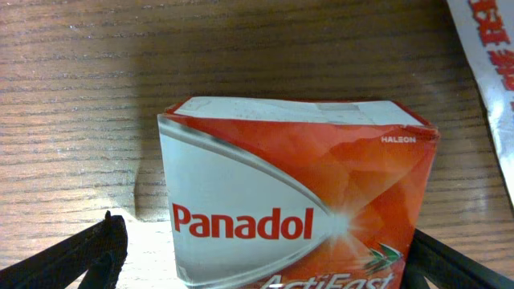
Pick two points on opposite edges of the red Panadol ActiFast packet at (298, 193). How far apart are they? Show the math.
Real size ≈ 6.6 cm
Edges: (168, 192), (421, 195)
Size in the image = sqrt((421 - 168)^2 + (195 - 192)^2) = 253 px
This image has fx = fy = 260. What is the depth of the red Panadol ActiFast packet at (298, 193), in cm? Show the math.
Distance from the camera = focal length * real size / size in the image = 260 * 6.6 / 253 = 6.8 cm
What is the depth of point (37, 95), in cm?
9.2
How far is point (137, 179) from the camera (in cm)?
10.1
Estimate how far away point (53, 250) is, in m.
0.066
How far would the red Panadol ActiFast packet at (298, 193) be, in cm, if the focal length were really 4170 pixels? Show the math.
Distance from the camera = focal length * real size / size in the image = 4170 * 6.6 / 253 = 108.8 cm
